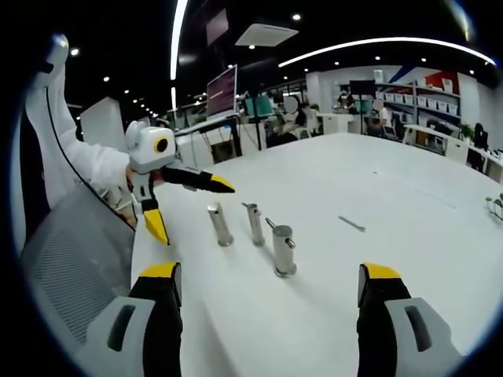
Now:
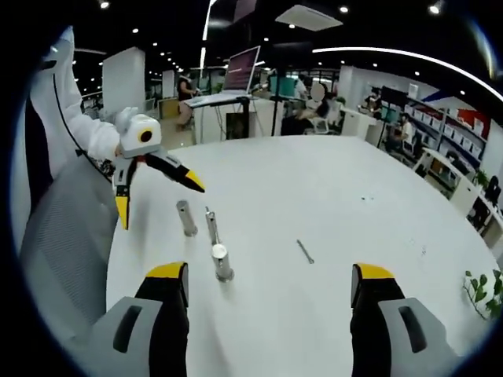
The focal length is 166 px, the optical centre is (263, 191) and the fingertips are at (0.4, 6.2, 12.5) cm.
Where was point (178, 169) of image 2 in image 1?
[200, 175]
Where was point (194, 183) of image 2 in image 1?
[222, 185]
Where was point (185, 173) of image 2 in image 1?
[209, 177]
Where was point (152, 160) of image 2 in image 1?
[169, 174]
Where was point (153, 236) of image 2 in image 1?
[186, 255]
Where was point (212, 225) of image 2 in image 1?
[255, 218]
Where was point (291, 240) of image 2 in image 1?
[332, 218]
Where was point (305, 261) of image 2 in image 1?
[356, 231]
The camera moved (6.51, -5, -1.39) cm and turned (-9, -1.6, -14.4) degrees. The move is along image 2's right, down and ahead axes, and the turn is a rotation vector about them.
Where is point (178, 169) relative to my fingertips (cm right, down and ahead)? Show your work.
Same point in image 1: (200, 175)
Lens distortion: small
With the camera's turn undone = (200, 175) rotated by (9, 1.6, 14.4) degrees = (212, 133)
Shift in y = 133 − 169 = -36 px
Pixels from centre = 133 − 191 = -58 px
Depth = (focal length × move down − pixels from centre × move ahead) / shift = (166 × (-5) − (-58) × (-1.39)) / (-36) = (-830 − 80.62) / (-36) = -910.62 / (-36) = 25.3 cm
Right of the camera ≈ -14.5 cm
Down from the camera ≈ -3.7 cm
Offset = (right, down, depth) − fingertips = (-14.5, -3.7, 25.3) − (0.4, 6.2, 12.5) = (-14.9, -9.9, 12.8) cm
Between the fingers? no
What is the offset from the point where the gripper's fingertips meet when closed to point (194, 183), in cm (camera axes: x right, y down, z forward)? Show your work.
Same point in image 1: (222, 185)
Lens distortion: too large to triangulate
Estimated depth ≈ 27.4 cm
Right of the camera ≈ -12.1 cm
Down from the camera ≈ -1.4 cm
Offset = (right, down, depth) − fingertips = (-12.1, -1.4, 27.4) − (0.4, 6.2, 12.5) = (-12.5, -7.6, 14.9) cm
Between the fingers? no
